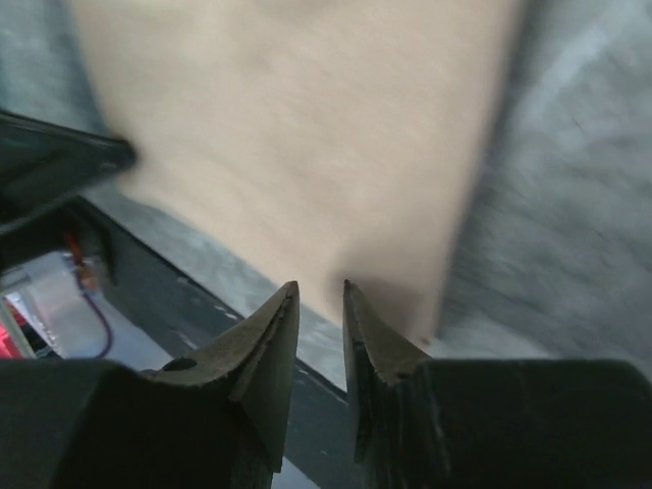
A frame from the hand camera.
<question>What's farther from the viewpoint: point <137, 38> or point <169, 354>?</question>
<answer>Point <169, 354> lies farther out.</answer>
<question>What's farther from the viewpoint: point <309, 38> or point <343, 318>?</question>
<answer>It would be point <343, 318>.</answer>
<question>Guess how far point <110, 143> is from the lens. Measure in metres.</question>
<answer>Its depth is about 0.237 m.</answer>
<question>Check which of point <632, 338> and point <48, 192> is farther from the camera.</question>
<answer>Point <48, 192> sits farther back.</answer>
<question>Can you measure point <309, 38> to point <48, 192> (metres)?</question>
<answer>I get 0.186 m.</answer>
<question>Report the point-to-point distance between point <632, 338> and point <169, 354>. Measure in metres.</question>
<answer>The distance is about 0.364 m.</answer>
